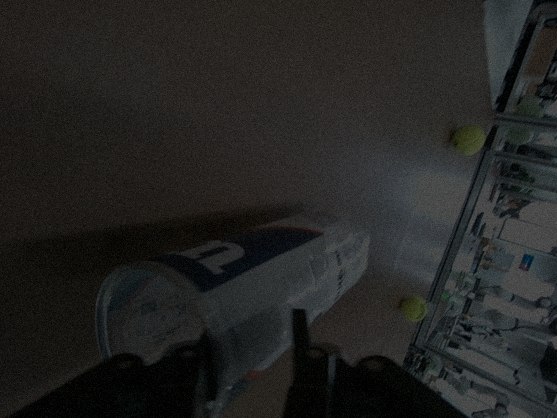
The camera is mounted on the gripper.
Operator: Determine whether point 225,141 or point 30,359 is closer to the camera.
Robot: point 30,359
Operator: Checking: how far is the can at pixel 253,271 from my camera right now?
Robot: ~0.165 meters
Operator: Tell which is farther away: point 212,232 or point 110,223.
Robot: point 212,232
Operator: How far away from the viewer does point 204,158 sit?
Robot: ~0.202 meters
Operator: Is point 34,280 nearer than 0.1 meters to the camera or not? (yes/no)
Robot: no
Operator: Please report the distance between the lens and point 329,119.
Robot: ~0.306 meters
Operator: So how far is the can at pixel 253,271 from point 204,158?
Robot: ~0.078 meters
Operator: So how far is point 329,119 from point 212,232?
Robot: ~0.154 meters
